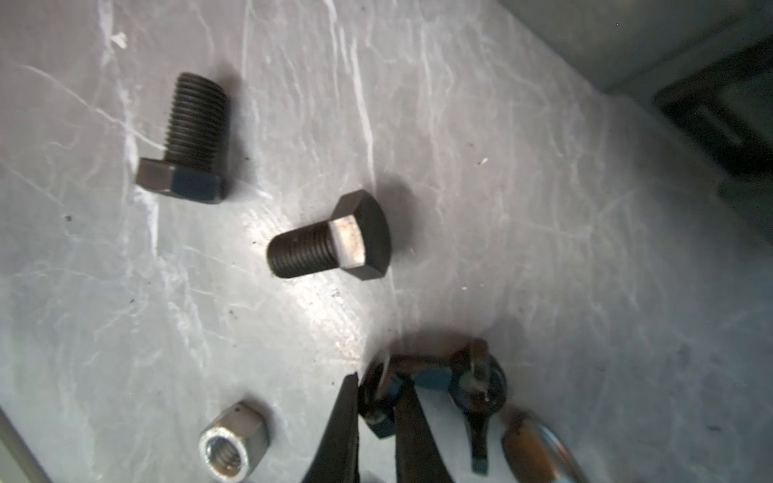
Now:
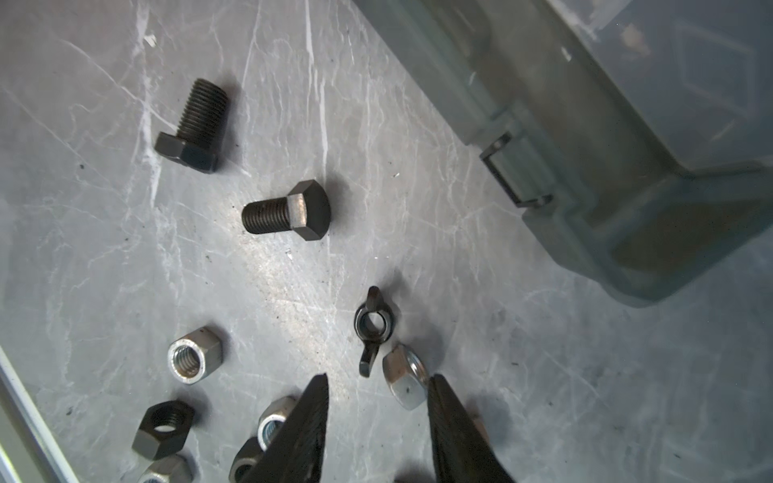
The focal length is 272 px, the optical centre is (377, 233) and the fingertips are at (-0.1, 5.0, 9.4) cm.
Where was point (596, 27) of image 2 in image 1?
out of view
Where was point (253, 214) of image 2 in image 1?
[282, 251]
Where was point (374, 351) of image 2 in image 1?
[483, 427]
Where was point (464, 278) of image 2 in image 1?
[611, 304]
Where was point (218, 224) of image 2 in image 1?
[239, 268]
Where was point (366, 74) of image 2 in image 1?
[417, 17]
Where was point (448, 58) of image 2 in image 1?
out of view
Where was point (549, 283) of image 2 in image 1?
[767, 297]
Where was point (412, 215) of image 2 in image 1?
[514, 218]
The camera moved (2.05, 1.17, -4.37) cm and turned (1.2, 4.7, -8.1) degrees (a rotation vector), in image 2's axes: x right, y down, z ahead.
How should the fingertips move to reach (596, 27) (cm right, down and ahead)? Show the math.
Match in image 1: out of view, so can't triangulate
Depth ≈ 10.8 cm
Right of the camera ≈ 8.8 cm
Down from the camera ≈ -7.7 cm
From the fingertips = (right, down, depth) − fingertips = (8.8, -7.7, 10.8) − (-0.1, 5.0, 9.4) = (8.9, -12.7, 1.4) cm
Between the fingers? no
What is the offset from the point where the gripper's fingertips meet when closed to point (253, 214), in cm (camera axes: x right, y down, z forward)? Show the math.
Match in image 1: (282, 251)
Lens distortion: small
Corrected for the turn = (282, 251) rotated by (-1.2, -4.7, 8.1) degrees = (254, 242)
Parallax in y = 242 − 214 = 28 px
Pixels from centre = 242 − 233 = 9 px
Depth = (focal length × move down − pixels from centre × move ahead) ÷ parallax = (272 × 1.17 − 9 × (-4.37)) ÷ 28 = (318.24 − (-39.33)) ÷ 28 = 357.57 ÷ 28 = 12.8 cm
Right of the camera = (x − centre x) × depth ÷ focal length = (253 − 377) × 12.8 ÷ 272 = -5.8 cm
Down from the camera = (y − centre y) × depth ÷ focal length = (214 − 233) × 12.8 ÷ 272 = -0.9 cm
From the fingertips = (right, down, depth) − fingertips = (-5.8, -0.9, 12.8) − (-0.1, 5.0, 9.4) = (-5.7, -5.9, 3.4) cm
Between the fingers? no
